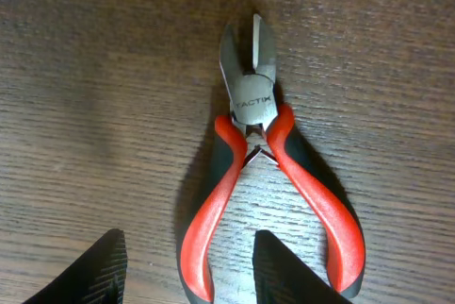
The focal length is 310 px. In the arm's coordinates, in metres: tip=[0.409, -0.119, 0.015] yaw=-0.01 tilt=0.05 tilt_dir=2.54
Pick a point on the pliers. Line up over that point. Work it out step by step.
Pliers: at (256, 114)
Spot straight below the gripper: (188, 218)
Offset right in the image ≈ 0.021 m
Offset up in the image ≈ 0.038 m
Image right, in the arm's axes = (cos(yaw), sin(yaw)) = (cos(-0.01), sin(-0.01)) = (1.000, -0.010)
Image up, in the arm's axes = (-sin(yaw), cos(yaw)) = (0.010, 1.000)
Move = offset right * image right + offset up * image up = 0.021 * (1.000, -0.010) + 0.038 * (0.010, 1.000) = (0.021, 0.038) m
Target = tip + move = (0.409, -0.119) + (0.021, 0.038) = (0.430, -0.081) m
Distance to move = sqrt(0.021^2 + 0.038^2) = 0.043 m
Lined up before the move (within 0.02 m)? 0.043 >= 0.02, so no
